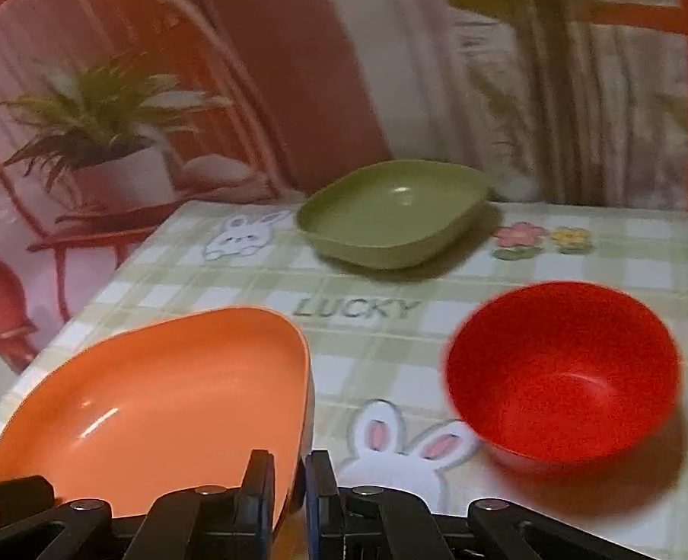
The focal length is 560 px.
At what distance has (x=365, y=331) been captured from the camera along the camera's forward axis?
392 mm

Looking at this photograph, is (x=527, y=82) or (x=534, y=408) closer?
(x=534, y=408)

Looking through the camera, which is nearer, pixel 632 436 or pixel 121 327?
pixel 632 436

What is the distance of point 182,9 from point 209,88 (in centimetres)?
9.1

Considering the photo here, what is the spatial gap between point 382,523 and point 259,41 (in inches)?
19.52

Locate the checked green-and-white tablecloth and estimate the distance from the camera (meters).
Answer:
[581,254], 0.398 meters

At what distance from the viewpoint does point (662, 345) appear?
250 mm

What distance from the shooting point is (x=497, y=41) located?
432 millimetres

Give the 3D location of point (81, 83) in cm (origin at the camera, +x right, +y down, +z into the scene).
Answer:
(-28.7, -22.7, 57.1)

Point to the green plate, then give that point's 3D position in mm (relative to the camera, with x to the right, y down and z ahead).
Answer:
(394, 214), at (44, -57, 502)

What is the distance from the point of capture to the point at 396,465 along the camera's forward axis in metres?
0.294

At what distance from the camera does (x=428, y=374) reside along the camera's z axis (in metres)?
0.343

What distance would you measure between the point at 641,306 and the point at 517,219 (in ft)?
0.663

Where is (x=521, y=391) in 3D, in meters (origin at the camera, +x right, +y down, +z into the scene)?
(0.099, 0.059, 0.304)

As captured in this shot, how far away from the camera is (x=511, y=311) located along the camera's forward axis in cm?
30.3

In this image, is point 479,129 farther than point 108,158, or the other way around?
point 108,158

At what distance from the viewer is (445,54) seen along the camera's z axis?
45.8cm

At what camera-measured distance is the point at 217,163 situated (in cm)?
62.8

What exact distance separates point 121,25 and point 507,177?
40.5 centimetres
